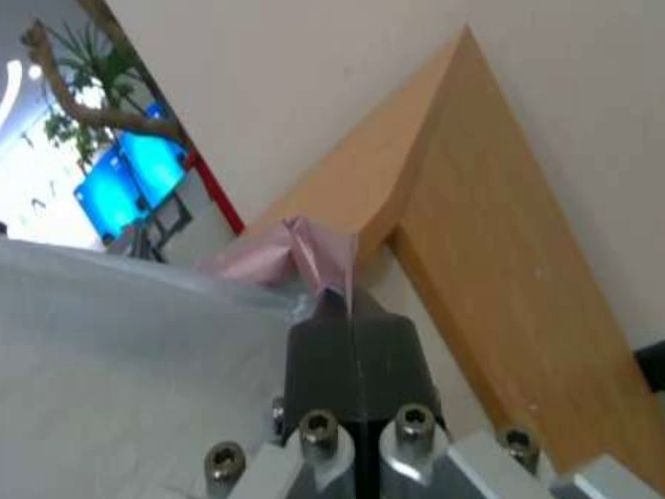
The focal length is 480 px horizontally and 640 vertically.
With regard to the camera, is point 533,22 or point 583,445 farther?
point 533,22

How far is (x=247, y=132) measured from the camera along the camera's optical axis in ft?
2.494

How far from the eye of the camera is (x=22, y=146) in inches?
203.93

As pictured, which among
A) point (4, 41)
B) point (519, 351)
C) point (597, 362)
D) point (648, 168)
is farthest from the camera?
point (4, 41)

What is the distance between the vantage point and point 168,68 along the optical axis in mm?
762

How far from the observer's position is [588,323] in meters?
0.515

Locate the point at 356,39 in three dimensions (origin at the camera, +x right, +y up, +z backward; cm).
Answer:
(3.0, 20.9, -64.9)

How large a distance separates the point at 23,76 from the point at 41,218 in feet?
3.783

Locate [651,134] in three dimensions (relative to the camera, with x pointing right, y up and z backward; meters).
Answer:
(0.374, 0.101, -0.586)

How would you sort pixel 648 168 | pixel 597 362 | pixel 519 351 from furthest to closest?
pixel 648 168 → pixel 597 362 → pixel 519 351

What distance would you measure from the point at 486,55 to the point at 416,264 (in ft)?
1.239

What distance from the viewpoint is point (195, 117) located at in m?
0.782

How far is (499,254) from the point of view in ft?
1.287

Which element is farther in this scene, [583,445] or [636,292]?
[636,292]

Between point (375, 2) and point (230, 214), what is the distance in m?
0.526

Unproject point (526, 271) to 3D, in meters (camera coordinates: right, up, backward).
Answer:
(0.167, -0.015, -0.427)

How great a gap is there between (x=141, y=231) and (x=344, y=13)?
5379 mm

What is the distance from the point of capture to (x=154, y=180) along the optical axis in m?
5.571

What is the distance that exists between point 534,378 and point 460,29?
0.361 meters

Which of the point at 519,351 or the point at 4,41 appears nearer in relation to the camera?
the point at 519,351

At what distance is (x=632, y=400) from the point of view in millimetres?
540

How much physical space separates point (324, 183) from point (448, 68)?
151 mm

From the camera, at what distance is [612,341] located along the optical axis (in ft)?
1.833
